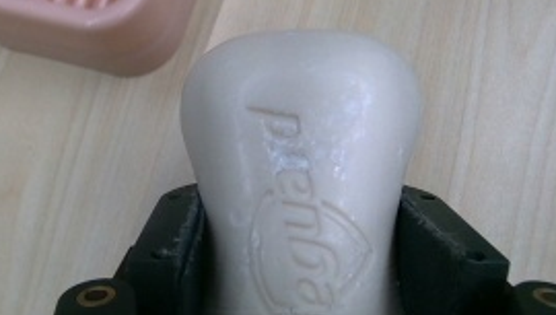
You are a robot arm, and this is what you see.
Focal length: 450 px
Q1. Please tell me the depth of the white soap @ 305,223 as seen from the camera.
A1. It's roughly 7.1 centimetres from the lens.

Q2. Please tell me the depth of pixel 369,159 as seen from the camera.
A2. It's roughly 7.6 centimetres from the lens.

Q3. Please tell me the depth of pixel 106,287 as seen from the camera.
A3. It's roughly 6.5 centimetres from the lens.

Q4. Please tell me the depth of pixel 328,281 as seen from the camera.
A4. It's roughly 6.9 centimetres from the lens.

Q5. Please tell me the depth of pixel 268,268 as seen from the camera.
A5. It's roughly 7.0 centimetres from the lens.

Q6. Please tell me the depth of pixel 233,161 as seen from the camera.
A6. It's roughly 7.5 centimetres from the lens.

